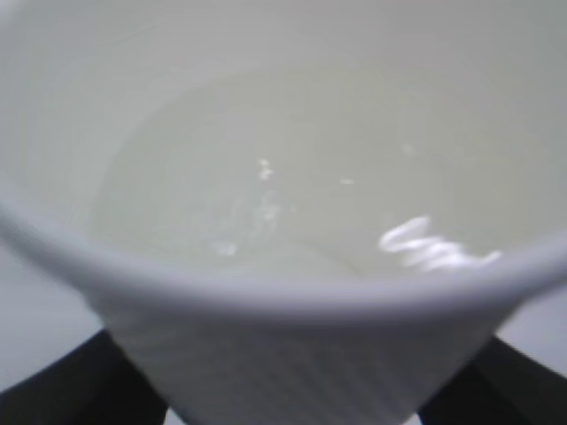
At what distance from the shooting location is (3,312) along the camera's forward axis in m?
0.364

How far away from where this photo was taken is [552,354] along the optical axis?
28.7 centimetres

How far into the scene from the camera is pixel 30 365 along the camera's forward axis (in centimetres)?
32.6

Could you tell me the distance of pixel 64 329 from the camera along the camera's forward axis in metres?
0.347

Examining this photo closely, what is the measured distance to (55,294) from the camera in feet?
1.225
